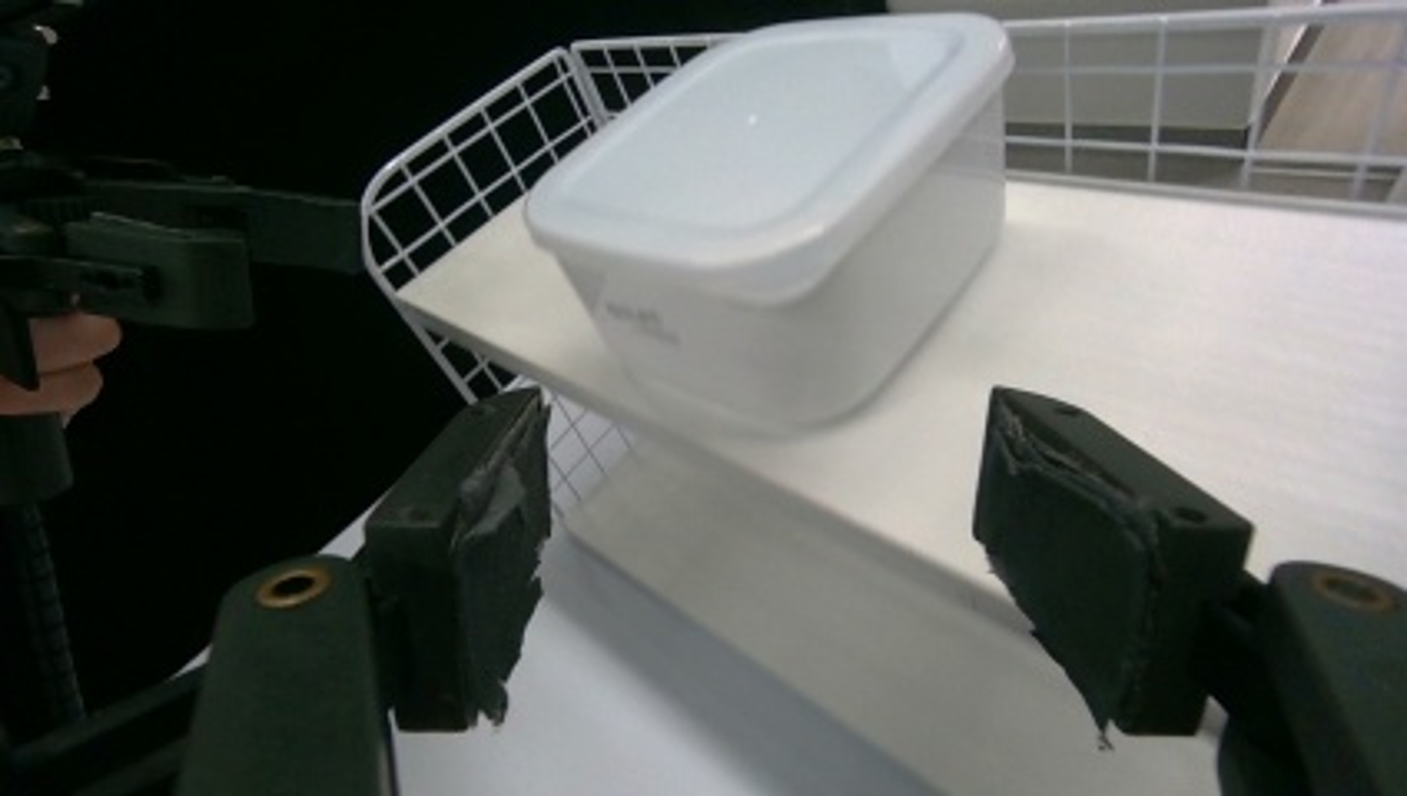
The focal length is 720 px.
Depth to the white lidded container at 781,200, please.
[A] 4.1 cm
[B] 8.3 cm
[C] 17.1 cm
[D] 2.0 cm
C
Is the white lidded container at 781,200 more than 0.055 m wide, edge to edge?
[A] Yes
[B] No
A
